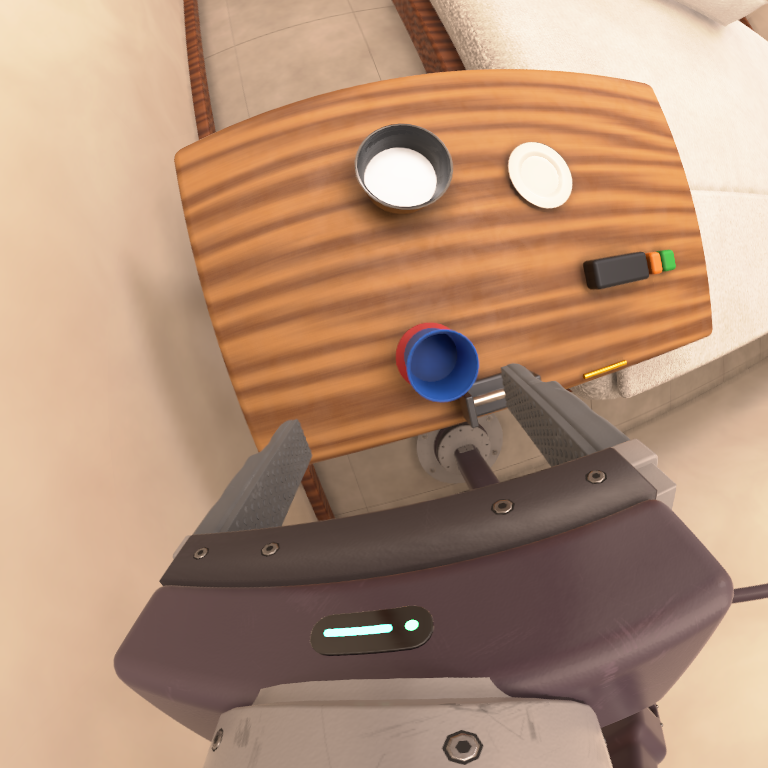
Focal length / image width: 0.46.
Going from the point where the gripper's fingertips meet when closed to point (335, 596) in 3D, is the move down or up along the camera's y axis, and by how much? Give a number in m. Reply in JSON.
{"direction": "down", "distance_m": 0.020}

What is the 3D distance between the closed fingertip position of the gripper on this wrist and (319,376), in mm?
365

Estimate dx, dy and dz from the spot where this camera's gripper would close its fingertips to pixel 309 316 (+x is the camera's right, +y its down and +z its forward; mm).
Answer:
(-121, -117, 325)

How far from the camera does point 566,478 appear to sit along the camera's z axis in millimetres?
64

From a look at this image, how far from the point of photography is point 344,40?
3.224ft

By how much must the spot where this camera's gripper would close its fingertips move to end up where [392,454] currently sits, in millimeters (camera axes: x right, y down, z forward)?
(25, 271, 1228)

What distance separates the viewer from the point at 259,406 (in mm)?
539

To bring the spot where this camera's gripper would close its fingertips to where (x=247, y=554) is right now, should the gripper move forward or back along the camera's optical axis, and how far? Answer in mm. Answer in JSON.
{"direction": "back", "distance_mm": 116}

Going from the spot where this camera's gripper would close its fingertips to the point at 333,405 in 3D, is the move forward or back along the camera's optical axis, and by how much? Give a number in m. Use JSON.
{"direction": "forward", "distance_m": 0.359}

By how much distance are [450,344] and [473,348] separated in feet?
0.286

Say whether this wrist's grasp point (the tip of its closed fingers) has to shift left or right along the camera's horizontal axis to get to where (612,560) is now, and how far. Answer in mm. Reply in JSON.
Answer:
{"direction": "right", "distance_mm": 25}

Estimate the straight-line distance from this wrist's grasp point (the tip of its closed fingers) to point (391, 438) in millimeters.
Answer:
384

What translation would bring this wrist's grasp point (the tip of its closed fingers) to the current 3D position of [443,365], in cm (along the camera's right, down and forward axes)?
(8.0, -4.4, 34.2)

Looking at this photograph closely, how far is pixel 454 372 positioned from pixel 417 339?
0.094 metres

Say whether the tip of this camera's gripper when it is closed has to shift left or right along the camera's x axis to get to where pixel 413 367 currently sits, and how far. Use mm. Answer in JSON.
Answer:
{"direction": "right", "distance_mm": 34}

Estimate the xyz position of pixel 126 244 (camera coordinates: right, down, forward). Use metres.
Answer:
(-0.541, -0.293, 0.560)

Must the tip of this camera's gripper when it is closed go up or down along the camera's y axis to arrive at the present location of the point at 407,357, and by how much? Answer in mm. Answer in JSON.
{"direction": "up", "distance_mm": 51}

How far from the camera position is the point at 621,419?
143.2 centimetres

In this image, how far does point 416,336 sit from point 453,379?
0.272ft

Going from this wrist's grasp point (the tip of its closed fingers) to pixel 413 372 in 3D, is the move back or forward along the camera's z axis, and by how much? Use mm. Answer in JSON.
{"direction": "forward", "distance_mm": 343}
